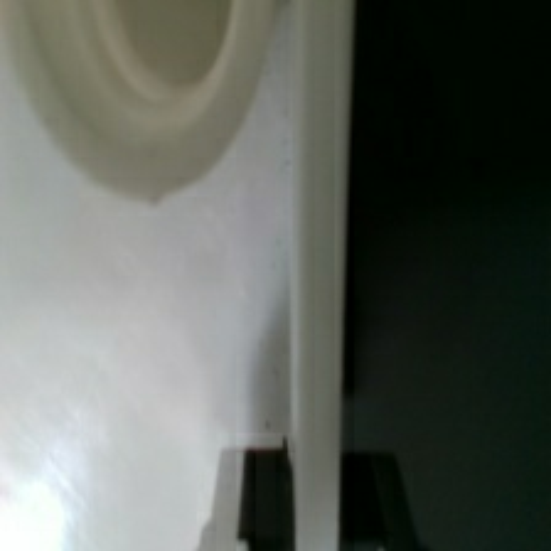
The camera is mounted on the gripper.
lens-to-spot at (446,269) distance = 11.8 cm
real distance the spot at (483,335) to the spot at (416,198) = 3.5 cm
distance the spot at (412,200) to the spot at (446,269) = 1.7 cm
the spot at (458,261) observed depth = 11.7 cm
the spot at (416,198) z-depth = 11.3 cm
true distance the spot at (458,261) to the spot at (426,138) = 2.4 cm
